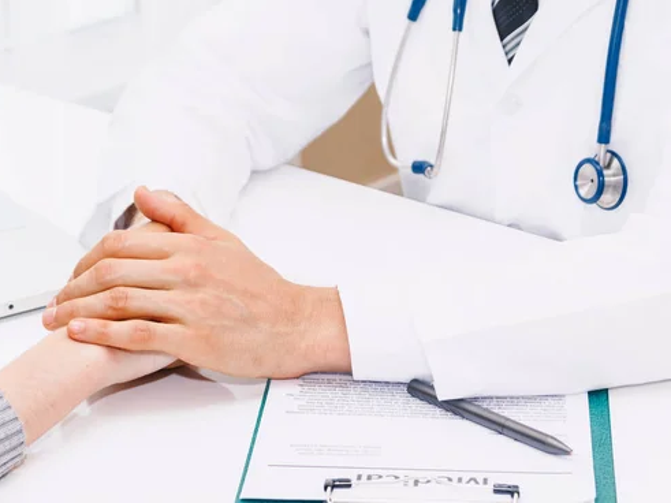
Can you estimate how wide the pen near (489, 420) actually is?
1.1 centimetres

The stethoscope chest piece: how wide?
4.6 centimetres

Which one's nearer, the printed document or the stethoscope chest piece?
the printed document

dist the printed document near (410, 446) to the pen near (489, 420)?
6.0 centimetres

